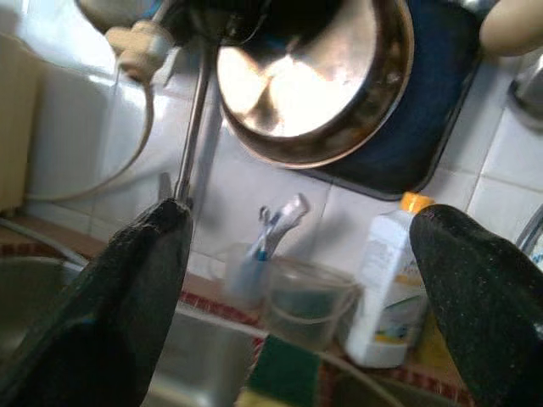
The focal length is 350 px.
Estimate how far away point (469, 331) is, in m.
0.074
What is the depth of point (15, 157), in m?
0.551
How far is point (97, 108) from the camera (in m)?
0.568
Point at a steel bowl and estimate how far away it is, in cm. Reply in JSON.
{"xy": [310, 88], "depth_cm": 42.2}
